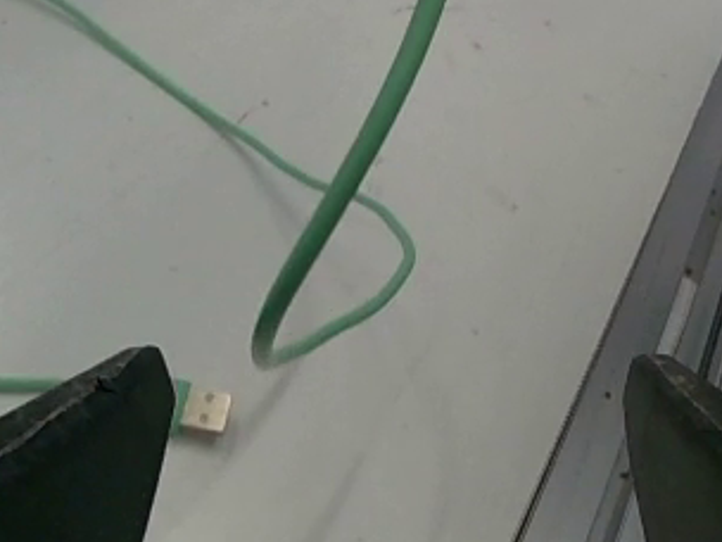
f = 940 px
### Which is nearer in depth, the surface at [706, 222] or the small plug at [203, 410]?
The small plug at [203, 410]

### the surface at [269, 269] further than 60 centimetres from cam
Nope

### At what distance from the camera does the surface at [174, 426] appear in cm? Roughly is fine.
Roughly 27 centimetres

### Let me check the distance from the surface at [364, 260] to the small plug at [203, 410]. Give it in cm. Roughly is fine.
Roughly 8 centimetres

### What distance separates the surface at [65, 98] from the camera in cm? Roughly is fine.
Roughly 34 centimetres

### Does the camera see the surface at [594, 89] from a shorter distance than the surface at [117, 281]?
Nope

